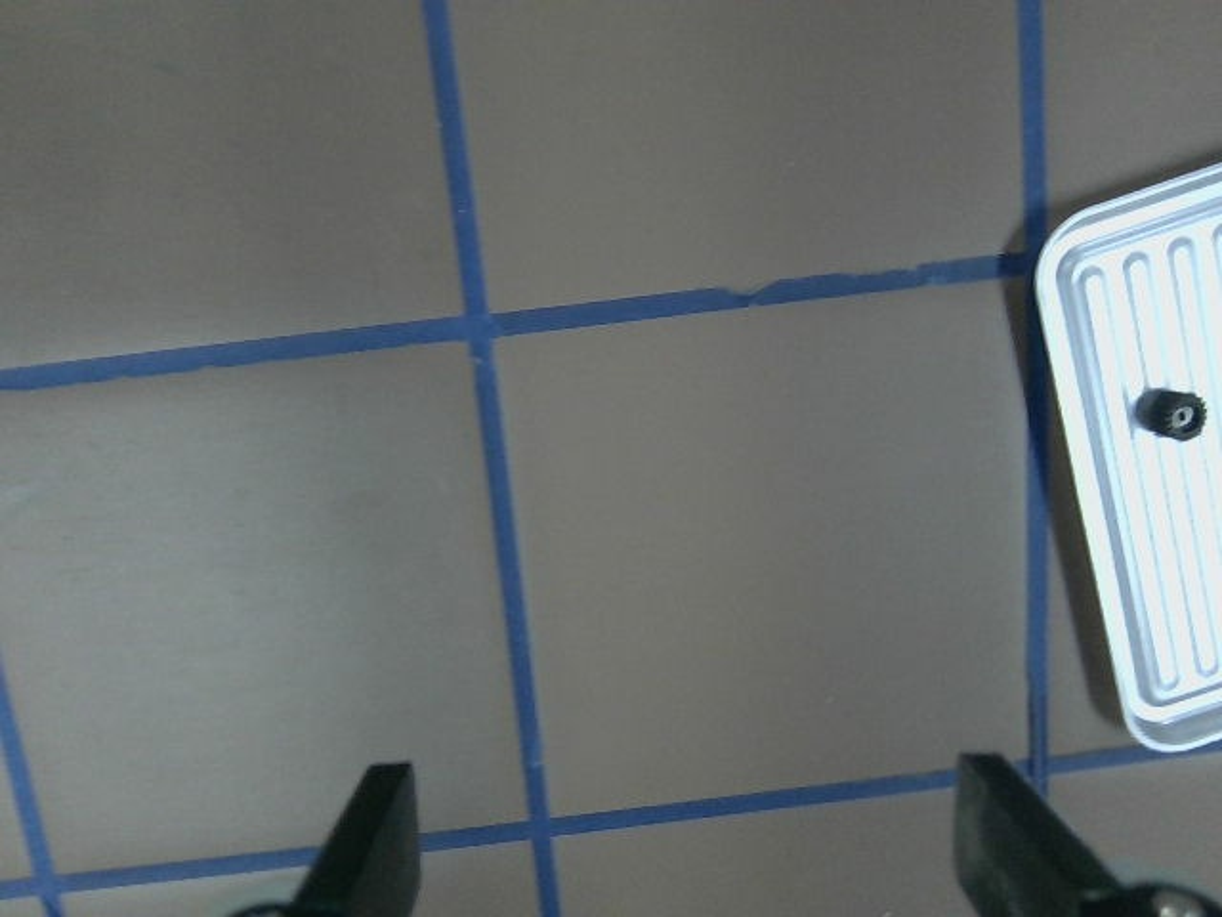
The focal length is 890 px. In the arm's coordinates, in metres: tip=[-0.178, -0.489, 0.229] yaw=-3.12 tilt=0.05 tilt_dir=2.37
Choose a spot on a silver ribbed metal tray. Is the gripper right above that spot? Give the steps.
Silver ribbed metal tray: at (1131, 272)
Spot straight below the gripper: (624, 510)
Error right in the image ≈ 0.222 m
Error up in the image ≈ 0.099 m
Image right, in the arm's axes = (cos(yaw), sin(yaw)) = (cos(-3.12), sin(-3.12)) = (-1.000, -0.022)
Image up, in the arm's axes = (-sin(yaw), cos(yaw)) = (0.022, -1.000)
Move = error right * image right + error up * image up = 0.222 * (-1.000, -0.022) + 0.099 * (0.022, -1.000) = (-0.220, -0.104) m
New position = tip + move = (-0.178, -0.489) + (-0.220, -0.104) = (-0.398, -0.593) m
Length of the move = sqrt((-0.220)^2 + (-0.104)^2) = 0.243 m
Lined up (within 0.02 m)? 0.243 >= 0.02, so no
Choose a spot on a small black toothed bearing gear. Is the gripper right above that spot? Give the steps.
Small black toothed bearing gear: at (1169, 411)
Spot straight below the gripper: (624, 510)
Error right in the image ≈ 0.240 m
Error up in the image ≈ 0.039 m
Image right, in the arm's axes = (cos(yaw), sin(yaw)) = (cos(-3.12), sin(-3.12)) = (-1.000, -0.022)
Image up, in the arm's axes = (-sin(yaw), cos(yaw)) = (0.022, -1.000)
Move = error right * image right + error up * image up = 0.240 * (-1.000, -0.022) + 0.039 * (0.022, -1.000) = (-0.239, -0.044) m
New position = tip + move = (-0.178, -0.489) + (-0.239, -0.044) = (-0.417, -0.533) m
Length of the move = sqrt((-0.239)^2 + (-0.044)^2) = 0.243 m
Lined up (within 0.02 m)? 0.243 >= 0.02, so no
